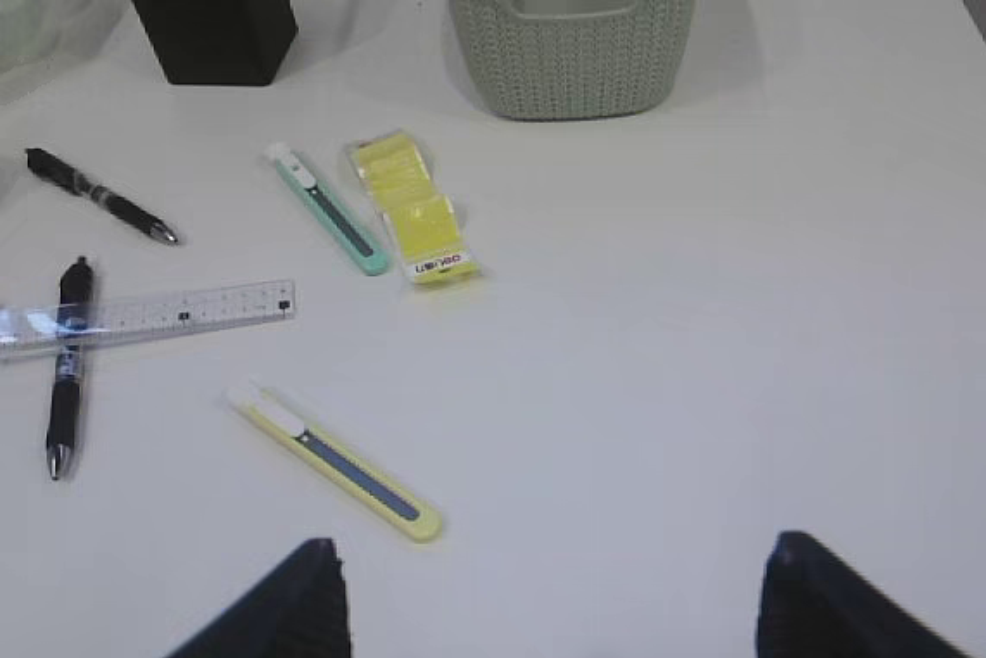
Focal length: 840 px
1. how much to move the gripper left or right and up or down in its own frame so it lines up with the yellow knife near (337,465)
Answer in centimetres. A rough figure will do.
left: 9, down: 12
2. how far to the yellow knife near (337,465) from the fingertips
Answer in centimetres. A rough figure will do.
28
